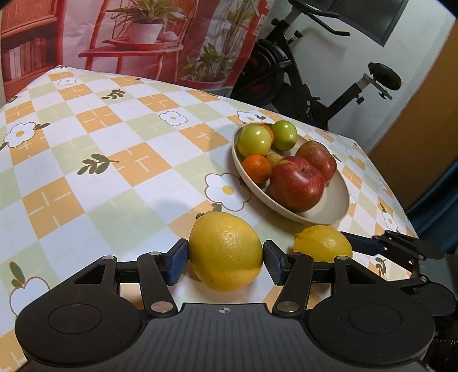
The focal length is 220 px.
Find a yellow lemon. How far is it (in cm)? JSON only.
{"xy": [225, 248], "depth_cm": 13.7}
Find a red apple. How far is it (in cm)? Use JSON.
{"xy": [296, 186], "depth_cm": 21.2}
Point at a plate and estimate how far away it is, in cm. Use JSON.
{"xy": [331, 208], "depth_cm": 28.4}
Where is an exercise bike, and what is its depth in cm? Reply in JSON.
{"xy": [261, 84], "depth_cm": 122.1}
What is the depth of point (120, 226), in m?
0.173
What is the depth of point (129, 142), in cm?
24.2
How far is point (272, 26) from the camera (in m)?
1.011
